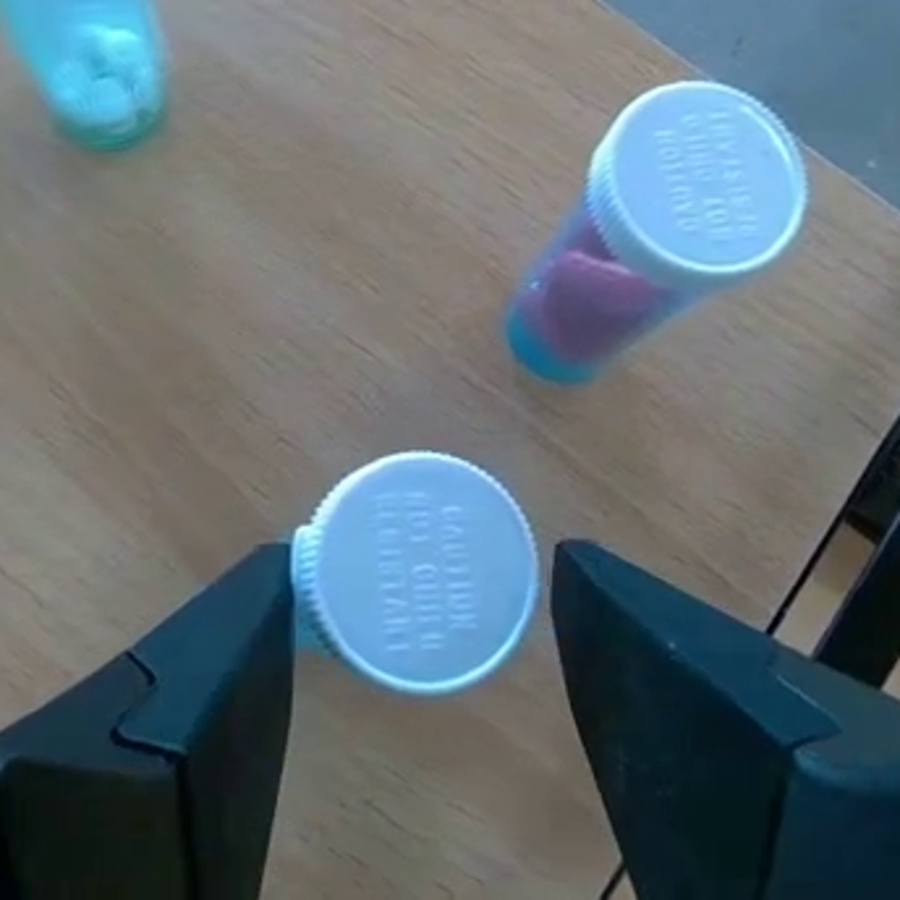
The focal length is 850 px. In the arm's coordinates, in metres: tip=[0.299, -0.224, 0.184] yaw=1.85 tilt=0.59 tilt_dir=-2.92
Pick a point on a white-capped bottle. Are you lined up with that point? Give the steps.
White-capped bottle: at (417, 569)
Where the gripper would land: (437, 574)
Error right in the picture: about -0.003 m
Error up in the picture: about 0.000 m
Picture right, in the arm's axes = (cos(yaw), sin(yaw)) = (cos(1.85), sin(1.85)) = (-0.276, 0.961)
Picture up, in the arm's axes = (-sin(yaw), cos(yaw)) = (-0.961, -0.276)
Move = error right * picture right + error up * picture up = -0.003 * (-0.276, 0.961) + 0.000 * (-0.961, -0.276) = (0.001, -0.003) m
Target = tip + move = (0.299, -0.224) + (0.001, -0.003) = (0.300, -0.227) m
Distance to move = sqrt(0.001^2 + (-0.003)^2) = 0.003 m
Lined up (within 0.02 m)? 0.003 < 0.02, so yes
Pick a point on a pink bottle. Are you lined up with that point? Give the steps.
Pink bottle: at (652, 234)
Where the gripper would land: (437, 574)
Error right in the picture: about 0.025 m
Error up in the picture: about 0.041 m
Picture right, in the arm's axes = (cos(yaw), sin(yaw)) = (cos(1.85), sin(1.85)) = (-0.276, 0.961)
Picture up, in the arm's axes = (-sin(yaw), cos(yaw)) = (-0.961, -0.276)
Move = error right * picture right + error up * picture up = 0.025 * (-0.276, 0.961) + 0.041 * (-0.961, -0.276) = (-0.046, 0.013) m
Target = tip + move = (0.299, -0.224) + (-0.046, 0.013) = (0.253, -0.211) m
Distance to move = sqrt((-0.046)^2 + 0.013^2) = 0.048 m
Lined up (within 0.02 m)? 0.048 >= 0.02, so no
